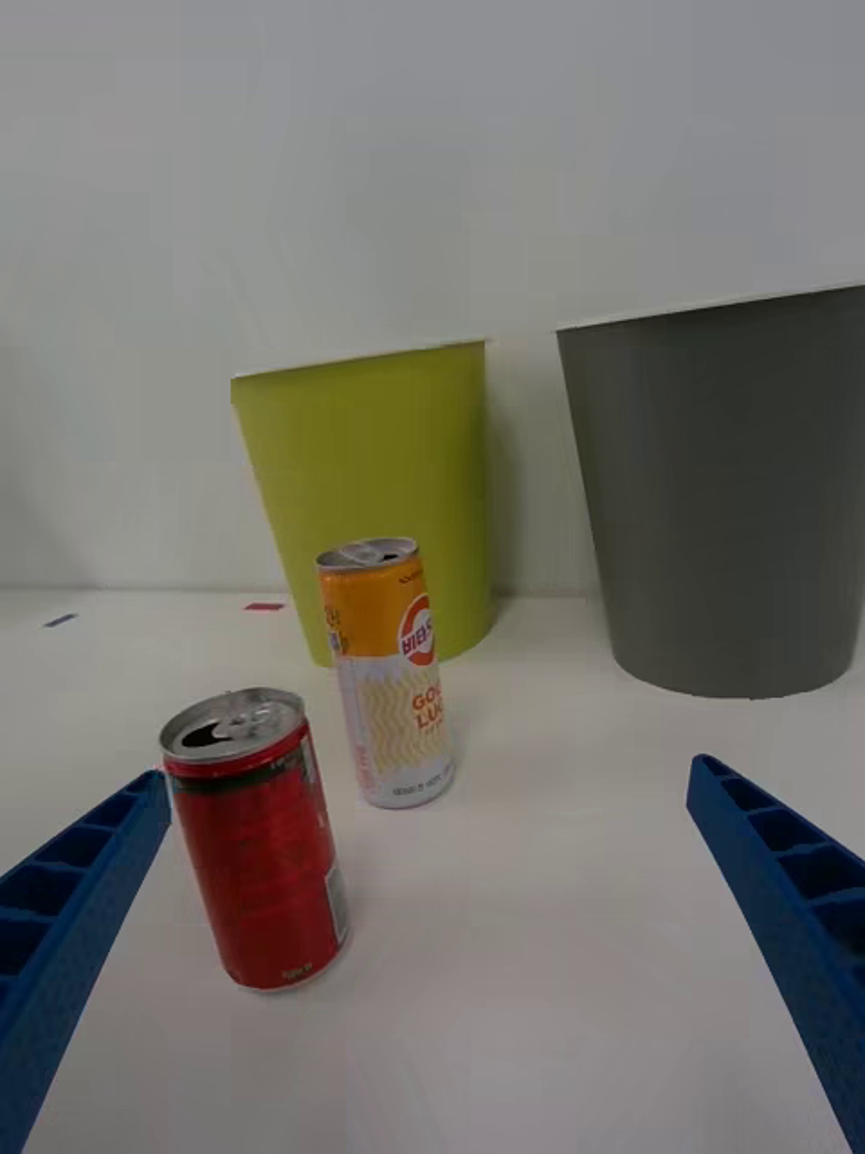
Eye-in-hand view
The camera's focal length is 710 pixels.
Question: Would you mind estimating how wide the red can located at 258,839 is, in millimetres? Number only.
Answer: 51

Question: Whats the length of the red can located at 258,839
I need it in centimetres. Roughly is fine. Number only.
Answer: 11

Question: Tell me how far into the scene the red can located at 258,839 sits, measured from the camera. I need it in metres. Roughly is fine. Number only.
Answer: 0.24

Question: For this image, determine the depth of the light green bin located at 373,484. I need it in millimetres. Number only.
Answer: 481

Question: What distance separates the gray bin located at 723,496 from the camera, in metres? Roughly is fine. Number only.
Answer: 0.38

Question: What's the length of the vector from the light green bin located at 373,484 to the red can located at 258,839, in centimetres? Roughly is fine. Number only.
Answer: 28

